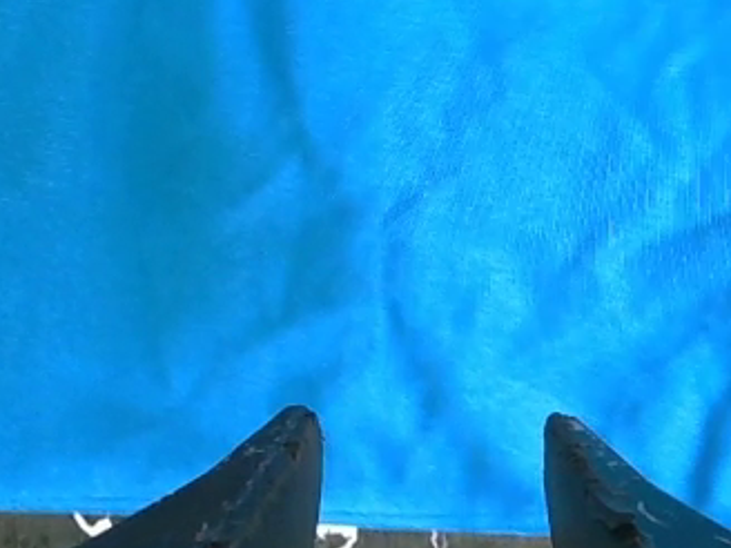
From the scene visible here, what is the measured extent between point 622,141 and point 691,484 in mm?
111

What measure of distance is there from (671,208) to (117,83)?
14.3 centimetres

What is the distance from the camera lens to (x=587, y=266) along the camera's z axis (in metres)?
0.228

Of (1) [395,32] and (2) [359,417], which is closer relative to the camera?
(1) [395,32]

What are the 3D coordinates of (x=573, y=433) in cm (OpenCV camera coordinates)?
(3.2, 2.4, 12.8)

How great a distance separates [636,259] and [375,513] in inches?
3.86

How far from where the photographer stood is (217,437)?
8.22 inches

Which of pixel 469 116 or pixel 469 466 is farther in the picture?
pixel 469 466

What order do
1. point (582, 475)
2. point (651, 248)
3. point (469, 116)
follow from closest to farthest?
1. point (582, 475)
2. point (469, 116)
3. point (651, 248)

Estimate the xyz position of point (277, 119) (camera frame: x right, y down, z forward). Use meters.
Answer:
(-0.019, -0.034, 0.195)

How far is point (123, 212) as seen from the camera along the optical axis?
7.50 inches

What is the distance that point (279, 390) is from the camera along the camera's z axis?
0.690 ft

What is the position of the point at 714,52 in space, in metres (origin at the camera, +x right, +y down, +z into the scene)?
(0.092, -0.058, 0.224)

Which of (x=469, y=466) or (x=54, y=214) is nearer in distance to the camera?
(x=54, y=214)

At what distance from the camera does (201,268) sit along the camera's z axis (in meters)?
0.198

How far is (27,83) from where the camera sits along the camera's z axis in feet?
0.590

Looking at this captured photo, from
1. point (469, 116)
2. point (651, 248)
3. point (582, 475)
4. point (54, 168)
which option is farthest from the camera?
point (651, 248)

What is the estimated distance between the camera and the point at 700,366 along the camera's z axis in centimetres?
24.8

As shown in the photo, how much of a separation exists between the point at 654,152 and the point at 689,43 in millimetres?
29

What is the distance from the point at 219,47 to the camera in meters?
0.188

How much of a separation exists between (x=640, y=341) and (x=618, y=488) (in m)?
0.144

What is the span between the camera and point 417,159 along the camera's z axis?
20.6 centimetres

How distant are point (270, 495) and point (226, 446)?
0.108m
